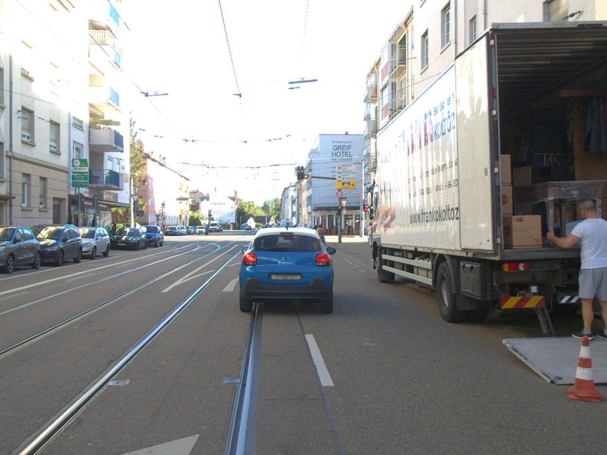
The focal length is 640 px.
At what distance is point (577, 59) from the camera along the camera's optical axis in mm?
10231

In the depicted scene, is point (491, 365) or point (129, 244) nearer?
point (491, 365)

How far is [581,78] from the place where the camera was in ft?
36.5

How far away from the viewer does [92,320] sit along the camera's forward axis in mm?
10541

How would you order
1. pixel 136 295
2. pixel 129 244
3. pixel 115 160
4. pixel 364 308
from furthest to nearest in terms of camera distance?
pixel 115 160 > pixel 129 244 > pixel 136 295 > pixel 364 308

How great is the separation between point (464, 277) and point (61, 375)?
6.11 metres

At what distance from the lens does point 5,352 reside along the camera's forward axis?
8027mm

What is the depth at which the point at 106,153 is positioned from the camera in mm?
48623

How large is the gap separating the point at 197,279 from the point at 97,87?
112 feet

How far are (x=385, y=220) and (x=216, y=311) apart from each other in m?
6.41

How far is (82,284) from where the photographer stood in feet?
56.3

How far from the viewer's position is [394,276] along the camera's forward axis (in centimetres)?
1759

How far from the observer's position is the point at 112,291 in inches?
592

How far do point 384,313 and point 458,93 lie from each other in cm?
425

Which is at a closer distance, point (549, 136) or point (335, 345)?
point (335, 345)

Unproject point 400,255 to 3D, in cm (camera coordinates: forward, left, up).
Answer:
(1531, -232, -65)

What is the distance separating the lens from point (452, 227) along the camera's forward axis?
10355mm

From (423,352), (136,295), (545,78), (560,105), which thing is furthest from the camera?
(136,295)

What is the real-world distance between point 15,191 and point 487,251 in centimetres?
2800

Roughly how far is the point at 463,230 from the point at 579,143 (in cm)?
290

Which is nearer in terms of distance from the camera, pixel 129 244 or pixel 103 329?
pixel 103 329

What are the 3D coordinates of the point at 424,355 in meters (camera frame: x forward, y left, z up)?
(8.04, -1.51, -1.53)

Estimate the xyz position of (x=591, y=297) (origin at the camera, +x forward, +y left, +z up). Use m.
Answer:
(7.95, -3.55, -0.83)
